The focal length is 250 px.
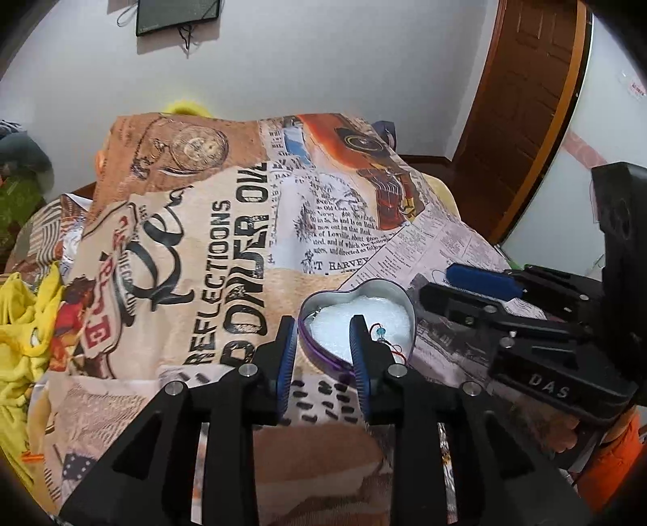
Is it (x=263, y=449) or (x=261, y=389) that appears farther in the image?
(x=263, y=449)

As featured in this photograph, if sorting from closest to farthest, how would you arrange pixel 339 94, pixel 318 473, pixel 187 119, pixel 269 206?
pixel 318 473, pixel 269 206, pixel 187 119, pixel 339 94

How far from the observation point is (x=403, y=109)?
1.433 metres

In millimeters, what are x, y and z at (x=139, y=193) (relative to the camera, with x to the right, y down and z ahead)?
(-316, -115, 328)

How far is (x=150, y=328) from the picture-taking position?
169 mm

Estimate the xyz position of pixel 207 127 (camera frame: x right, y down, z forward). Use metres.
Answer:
(-0.259, -0.296, 0.451)

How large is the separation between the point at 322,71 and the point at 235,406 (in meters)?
1.474

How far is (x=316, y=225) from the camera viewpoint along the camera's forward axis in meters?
0.294

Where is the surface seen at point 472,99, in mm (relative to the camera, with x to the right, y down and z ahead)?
(1193, -1301, 1419)

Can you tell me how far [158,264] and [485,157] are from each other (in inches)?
83.07

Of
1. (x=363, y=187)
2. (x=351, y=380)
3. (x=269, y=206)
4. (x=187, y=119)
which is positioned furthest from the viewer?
(x=187, y=119)

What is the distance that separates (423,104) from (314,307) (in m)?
1.854

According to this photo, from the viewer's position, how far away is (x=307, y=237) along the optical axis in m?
0.278

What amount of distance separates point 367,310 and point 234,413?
17.0 centimetres

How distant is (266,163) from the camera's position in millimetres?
333

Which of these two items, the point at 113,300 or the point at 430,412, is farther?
the point at 113,300

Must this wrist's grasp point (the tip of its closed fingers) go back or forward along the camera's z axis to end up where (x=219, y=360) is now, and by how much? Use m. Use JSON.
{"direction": "forward", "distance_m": 0.022}

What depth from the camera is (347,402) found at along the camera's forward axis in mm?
168

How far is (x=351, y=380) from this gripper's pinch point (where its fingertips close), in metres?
0.076

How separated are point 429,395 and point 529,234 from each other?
1301 millimetres

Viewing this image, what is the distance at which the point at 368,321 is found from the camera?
20.7 cm

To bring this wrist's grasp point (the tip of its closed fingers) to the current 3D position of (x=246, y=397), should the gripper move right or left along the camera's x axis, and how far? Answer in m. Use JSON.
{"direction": "left", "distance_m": 0.025}

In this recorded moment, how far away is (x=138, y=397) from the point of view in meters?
0.132

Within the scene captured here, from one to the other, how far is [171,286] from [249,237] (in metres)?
0.101

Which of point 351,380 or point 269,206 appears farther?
point 269,206

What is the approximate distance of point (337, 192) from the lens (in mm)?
332

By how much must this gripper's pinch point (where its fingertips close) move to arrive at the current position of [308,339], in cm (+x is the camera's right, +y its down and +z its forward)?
(-1.1, 2.5, 5.0)
